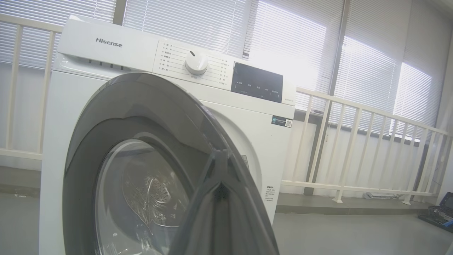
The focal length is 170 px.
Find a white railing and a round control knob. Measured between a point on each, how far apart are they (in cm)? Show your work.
White railing: pixel (401, 166), depth ≈ 155.6 cm
Round control knob: pixel (195, 58), depth ≈ 39.9 cm
Gap in the image plane ≈ 180.2 cm
Depth gap = 155.6 - 39.9 = 115.7 cm
Total distance = sqrt(gap in the image plane^2 + depth gap^2) = sqrt(180.2^2 + 115.7^2) = 214.1 cm
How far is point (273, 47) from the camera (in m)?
1.352
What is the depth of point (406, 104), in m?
1.639
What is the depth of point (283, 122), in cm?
47.7
